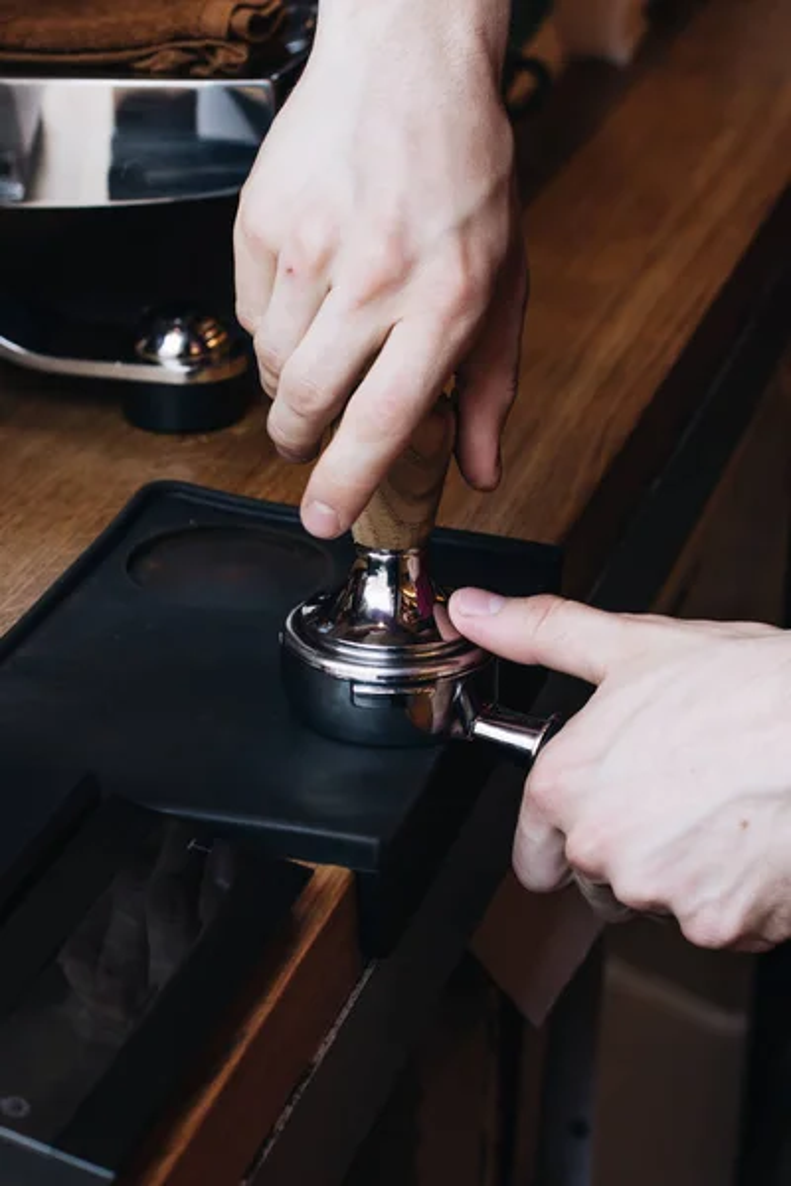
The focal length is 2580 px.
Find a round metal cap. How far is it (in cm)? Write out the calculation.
Pixel: (184, 338)
Endpoints: (139, 338), (232, 340)
Apparent size = √((232 − 139)² + (340 − 338)²) = 93 px
Real size ≈ 3.6 cm
Depth = focal length × real size / apparent size = 2580 × 3.6 / 93 = 99.9 cm
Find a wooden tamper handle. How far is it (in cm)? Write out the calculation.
Pixel: (412, 487)
Endpoints: (378, 550), (451, 404)
Apparent size = √((451 − 378)² + (550 − 404)²) = 163 px
Real size ≈ 5.0 cm
Depth = focal length × real size / apparent size = 2580 × 5.0 / 163 = 79.1 cm
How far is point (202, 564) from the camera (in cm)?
90.4
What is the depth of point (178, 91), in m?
0.96
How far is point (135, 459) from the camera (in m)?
1.00
